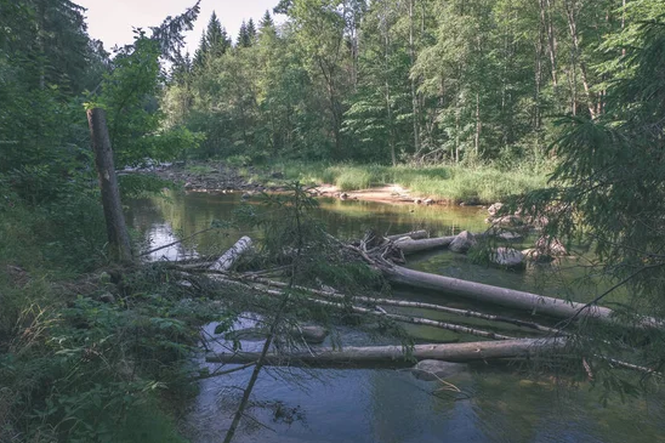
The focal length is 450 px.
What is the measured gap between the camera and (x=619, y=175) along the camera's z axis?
3.21 metres

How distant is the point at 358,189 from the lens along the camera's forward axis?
2843 centimetres

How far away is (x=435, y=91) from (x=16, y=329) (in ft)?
102

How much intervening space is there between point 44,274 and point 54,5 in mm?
21959

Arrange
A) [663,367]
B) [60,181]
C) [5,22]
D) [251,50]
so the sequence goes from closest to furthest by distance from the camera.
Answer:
[663,367]
[5,22]
[60,181]
[251,50]

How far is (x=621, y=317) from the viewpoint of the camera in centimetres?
336

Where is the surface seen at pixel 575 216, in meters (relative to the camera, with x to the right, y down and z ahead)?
(1.98, -0.04, 3.64)

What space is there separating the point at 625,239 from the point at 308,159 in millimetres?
38468

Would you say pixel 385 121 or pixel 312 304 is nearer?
pixel 312 304

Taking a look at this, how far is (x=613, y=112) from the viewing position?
3.88m

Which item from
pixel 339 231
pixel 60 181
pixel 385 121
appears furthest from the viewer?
pixel 385 121

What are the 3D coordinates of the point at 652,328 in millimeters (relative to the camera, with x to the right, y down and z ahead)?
(2412, 806, 3370)

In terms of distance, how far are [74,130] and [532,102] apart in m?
27.0

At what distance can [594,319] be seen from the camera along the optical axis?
10.9ft

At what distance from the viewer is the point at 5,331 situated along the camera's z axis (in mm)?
3858

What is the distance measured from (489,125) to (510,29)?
633 cm

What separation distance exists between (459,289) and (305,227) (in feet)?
19.6

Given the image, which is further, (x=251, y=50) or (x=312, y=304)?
(x=251, y=50)

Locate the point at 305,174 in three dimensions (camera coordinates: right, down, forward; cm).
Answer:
(-206, -356, 3369)

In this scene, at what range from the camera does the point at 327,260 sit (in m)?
3.44

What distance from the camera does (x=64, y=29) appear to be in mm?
22227

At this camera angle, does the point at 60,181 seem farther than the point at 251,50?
No

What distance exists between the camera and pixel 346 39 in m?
39.6
